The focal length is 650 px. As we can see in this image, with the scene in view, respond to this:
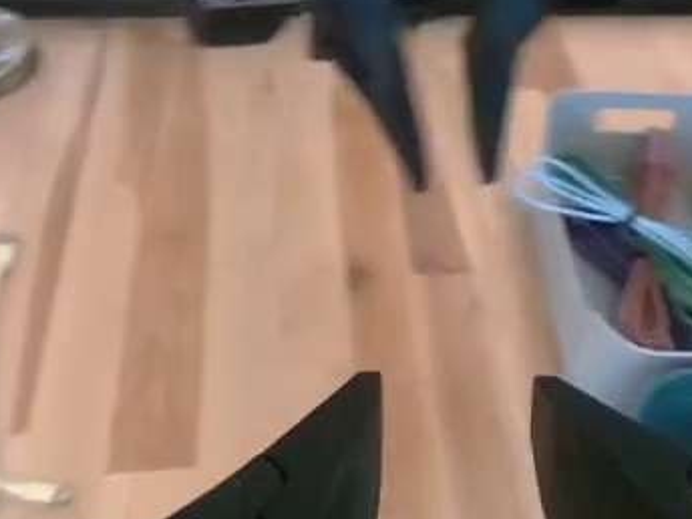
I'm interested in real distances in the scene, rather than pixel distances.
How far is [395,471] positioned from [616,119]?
0.282 m

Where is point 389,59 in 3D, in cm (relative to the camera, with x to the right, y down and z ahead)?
(1.6, -7.0, 23.3)

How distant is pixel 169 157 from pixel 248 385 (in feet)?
0.638

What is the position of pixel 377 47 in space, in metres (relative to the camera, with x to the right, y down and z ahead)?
(0.012, -0.074, 0.232)

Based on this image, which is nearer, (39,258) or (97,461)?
(97,461)

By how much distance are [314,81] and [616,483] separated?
50.2cm

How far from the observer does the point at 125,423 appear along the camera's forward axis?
357 mm

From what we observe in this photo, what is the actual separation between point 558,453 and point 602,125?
404 mm

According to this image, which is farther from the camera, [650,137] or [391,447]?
[650,137]

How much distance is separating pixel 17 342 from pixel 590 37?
20.55 inches

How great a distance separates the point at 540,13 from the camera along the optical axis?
23.8cm

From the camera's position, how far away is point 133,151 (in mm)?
485

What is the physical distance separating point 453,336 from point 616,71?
31.7 cm

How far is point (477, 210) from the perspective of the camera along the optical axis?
45.7 centimetres

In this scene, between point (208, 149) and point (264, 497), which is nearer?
point (264, 497)

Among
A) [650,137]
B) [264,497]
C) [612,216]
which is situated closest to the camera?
[264,497]

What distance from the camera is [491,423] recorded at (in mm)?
358

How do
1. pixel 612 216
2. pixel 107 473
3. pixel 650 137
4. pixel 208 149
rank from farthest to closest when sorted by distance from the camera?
pixel 208 149
pixel 650 137
pixel 612 216
pixel 107 473

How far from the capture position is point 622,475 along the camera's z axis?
6.7 centimetres

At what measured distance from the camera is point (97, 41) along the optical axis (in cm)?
56.5

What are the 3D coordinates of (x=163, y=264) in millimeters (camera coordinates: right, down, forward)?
(-114, 4, 424)

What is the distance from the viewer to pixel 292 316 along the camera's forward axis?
0.400 metres

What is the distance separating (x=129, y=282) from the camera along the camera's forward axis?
1.361ft
